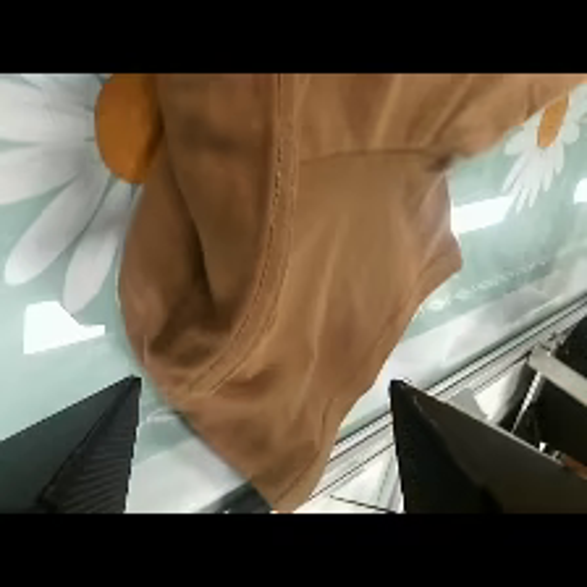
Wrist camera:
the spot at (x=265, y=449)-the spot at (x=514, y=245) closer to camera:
The spot at (x=265, y=449).
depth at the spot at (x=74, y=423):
93 millimeters.
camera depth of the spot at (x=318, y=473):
325 millimeters.
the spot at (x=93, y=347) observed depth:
207 millimeters.
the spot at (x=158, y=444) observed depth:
252 millimeters.
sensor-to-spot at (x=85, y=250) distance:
190 millimeters.
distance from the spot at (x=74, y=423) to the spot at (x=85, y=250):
107 millimeters.
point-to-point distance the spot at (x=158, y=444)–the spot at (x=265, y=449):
59 millimeters.
